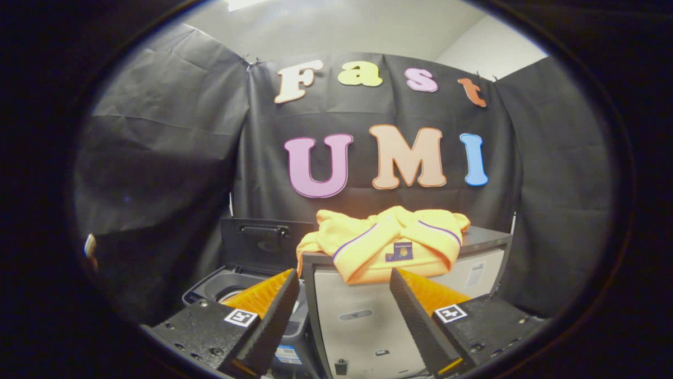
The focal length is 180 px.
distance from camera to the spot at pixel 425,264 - 0.190m
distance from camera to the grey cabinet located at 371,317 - 0.214m
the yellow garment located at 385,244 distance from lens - 0.206m
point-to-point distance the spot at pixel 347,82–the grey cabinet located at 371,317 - 1.004m
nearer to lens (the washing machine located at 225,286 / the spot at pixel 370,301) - The spot at pixel 370,301
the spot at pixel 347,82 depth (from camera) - 0.765m
